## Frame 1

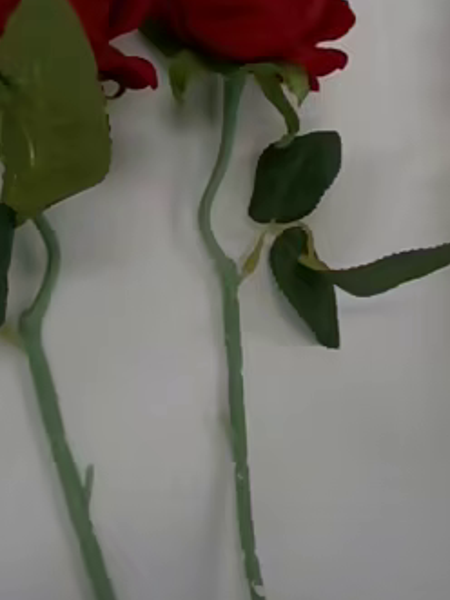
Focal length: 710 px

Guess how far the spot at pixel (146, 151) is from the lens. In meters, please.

0.265 metres

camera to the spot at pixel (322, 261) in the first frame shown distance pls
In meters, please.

0.309 metres

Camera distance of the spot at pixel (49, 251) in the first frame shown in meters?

0.245 metres

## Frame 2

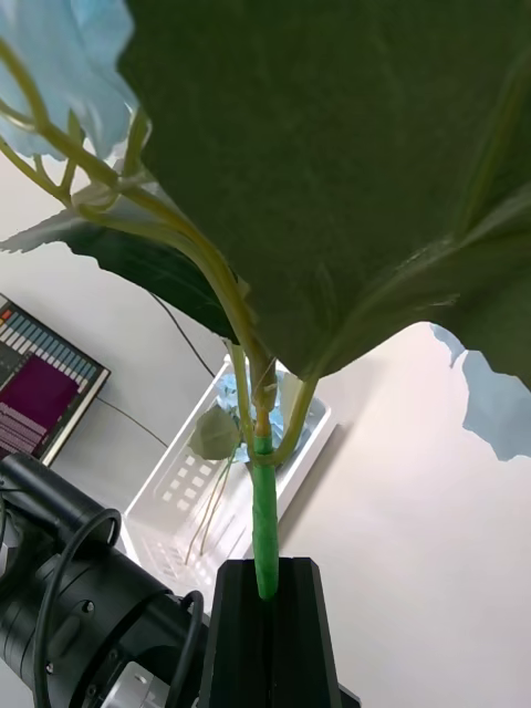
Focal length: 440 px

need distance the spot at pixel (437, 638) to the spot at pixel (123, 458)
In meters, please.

2.014 metres

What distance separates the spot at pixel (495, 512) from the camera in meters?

0.413 metres

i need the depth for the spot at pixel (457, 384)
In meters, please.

0.539 metres

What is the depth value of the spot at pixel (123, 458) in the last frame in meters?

2.191 metres

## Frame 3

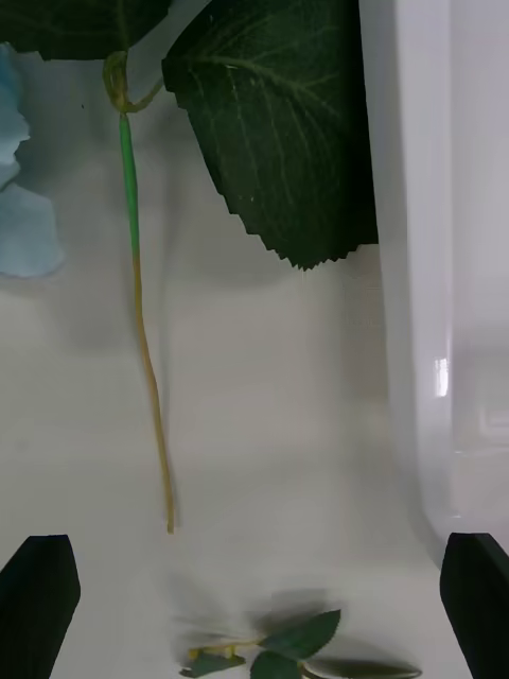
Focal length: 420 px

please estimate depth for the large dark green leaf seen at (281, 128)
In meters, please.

0.111 metres

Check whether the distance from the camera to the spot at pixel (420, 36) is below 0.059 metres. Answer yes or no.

no

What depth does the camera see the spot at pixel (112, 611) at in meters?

0.261 metres

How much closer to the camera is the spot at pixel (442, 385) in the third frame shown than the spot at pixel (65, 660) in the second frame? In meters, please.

0.102 metres

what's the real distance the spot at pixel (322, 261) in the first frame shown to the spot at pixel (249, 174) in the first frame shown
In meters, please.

0.051 metres

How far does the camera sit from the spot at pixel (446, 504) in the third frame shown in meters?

0.152 metres

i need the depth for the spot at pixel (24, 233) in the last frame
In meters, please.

0.166 metres

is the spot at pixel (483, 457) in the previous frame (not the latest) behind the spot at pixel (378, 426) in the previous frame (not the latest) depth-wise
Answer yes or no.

no

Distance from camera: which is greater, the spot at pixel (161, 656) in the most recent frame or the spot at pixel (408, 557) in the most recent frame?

the spot at pixel (161, 656) in the most recent frame

